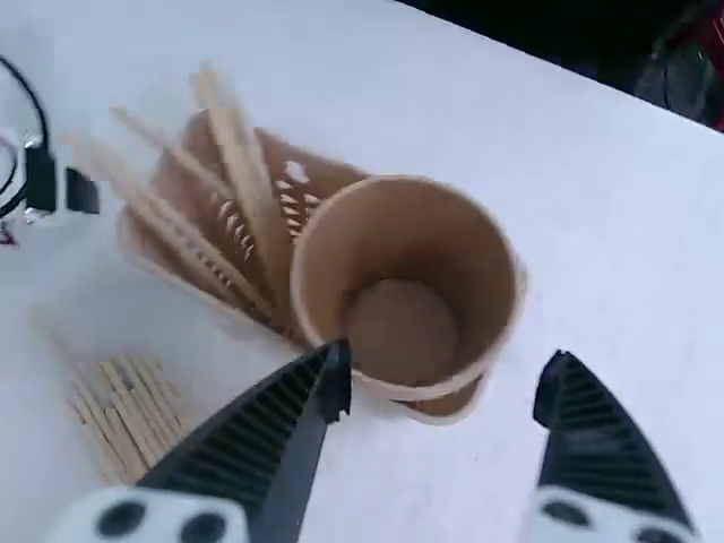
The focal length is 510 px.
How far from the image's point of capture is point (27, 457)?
30.4cm

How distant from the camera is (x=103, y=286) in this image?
0.330 meters

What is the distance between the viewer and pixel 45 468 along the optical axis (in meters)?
0.303

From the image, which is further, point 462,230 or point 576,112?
point 576,112

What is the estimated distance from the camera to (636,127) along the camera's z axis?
38.1 centimetres

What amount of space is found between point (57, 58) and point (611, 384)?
446mm

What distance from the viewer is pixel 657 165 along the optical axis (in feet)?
1.231

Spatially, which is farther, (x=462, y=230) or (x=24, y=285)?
(x=24, y=285)

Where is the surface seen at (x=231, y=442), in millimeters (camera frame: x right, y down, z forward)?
(-26, 31, 94)

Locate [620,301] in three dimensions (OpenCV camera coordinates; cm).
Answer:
(16.9, 2.0, 34.9)

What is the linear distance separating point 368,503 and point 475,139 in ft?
0.840

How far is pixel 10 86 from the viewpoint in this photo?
0.358m

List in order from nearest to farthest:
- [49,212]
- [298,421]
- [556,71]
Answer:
1. [298,421]
2. [49,212]
3. [556,71]

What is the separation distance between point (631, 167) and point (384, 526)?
0.983ft

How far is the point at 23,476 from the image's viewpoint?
301mm

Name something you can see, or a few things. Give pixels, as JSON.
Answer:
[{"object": "basket", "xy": [140, 242]}]

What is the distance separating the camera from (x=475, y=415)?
0.325 meters

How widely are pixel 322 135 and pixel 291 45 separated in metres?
0.076
